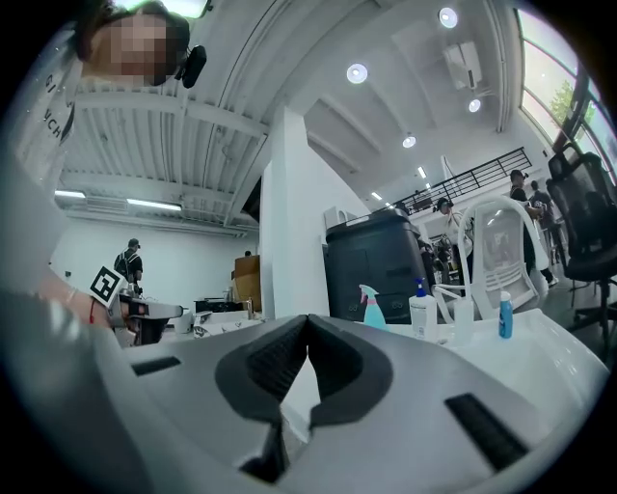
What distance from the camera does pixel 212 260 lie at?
3.462 meters

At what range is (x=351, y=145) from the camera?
14.923 feet

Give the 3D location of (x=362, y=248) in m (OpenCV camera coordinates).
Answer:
(0.299, 0.016, 0.771)

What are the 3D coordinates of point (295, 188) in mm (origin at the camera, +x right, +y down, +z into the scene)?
(-77, -358, 874)

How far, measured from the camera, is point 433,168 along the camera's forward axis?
399.3 centimetres

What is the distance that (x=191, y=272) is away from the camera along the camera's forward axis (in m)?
3.081

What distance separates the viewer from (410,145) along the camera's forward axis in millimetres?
3786

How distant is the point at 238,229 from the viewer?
3.708 meters

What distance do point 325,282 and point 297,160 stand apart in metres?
0.860

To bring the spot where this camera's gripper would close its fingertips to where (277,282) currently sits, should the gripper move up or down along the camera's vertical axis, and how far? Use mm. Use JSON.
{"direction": "down", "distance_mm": 155}

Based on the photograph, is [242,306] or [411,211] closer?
[242,306]

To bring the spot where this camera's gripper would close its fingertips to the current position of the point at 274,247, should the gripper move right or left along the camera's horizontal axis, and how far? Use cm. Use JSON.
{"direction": "left", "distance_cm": 19.7}

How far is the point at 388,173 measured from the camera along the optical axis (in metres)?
5.025

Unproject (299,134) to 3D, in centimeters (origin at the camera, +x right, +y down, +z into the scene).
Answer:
(-7.4, -97.3, 109.2)

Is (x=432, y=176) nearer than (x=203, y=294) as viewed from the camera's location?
No

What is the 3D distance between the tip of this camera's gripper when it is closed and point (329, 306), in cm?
81.9

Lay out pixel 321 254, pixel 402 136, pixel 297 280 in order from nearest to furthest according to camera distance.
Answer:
pixel 297 280 → pixel 321 254 → pixel 402 136

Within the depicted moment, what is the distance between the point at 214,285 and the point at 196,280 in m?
0.488

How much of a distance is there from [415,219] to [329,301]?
5628 mm

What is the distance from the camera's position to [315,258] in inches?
32.60

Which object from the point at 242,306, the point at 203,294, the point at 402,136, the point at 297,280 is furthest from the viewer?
the point at 402,136

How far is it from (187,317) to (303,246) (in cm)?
376.8

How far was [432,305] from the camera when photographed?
0.308 meters

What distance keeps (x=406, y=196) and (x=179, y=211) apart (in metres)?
7.556

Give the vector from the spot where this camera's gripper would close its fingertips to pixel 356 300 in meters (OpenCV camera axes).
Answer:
(0.269, 0.245, 0.631)

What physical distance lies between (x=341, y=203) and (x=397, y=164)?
404.6cm

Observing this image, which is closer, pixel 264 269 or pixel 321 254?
pixel 321 254
